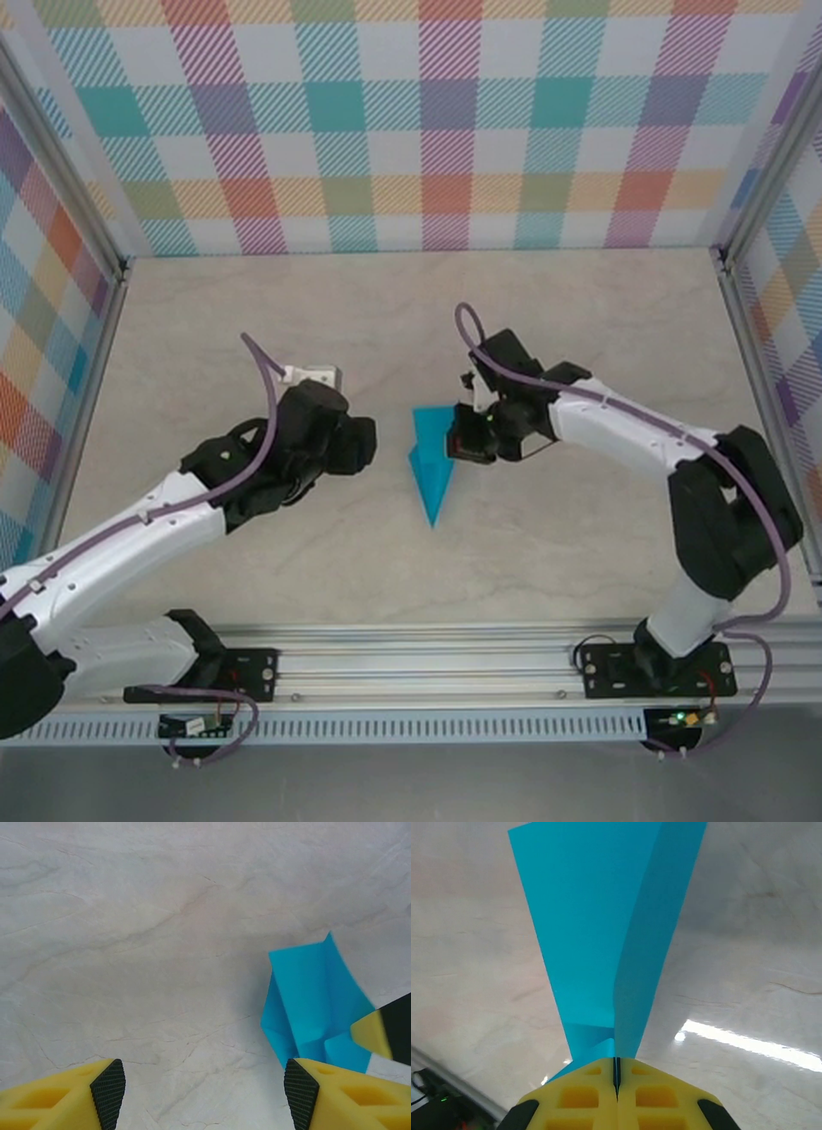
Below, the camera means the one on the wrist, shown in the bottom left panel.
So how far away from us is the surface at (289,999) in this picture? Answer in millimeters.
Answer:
Maybe 231 mm.
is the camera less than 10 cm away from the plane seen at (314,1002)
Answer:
no
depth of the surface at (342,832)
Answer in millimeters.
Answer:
Somewhere near 426 mm.
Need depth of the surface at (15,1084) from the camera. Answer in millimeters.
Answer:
228 mm.
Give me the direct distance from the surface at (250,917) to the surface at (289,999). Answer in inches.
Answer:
Roughly 5.7 in in a straight line.
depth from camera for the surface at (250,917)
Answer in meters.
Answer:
It's 0.334 m away.
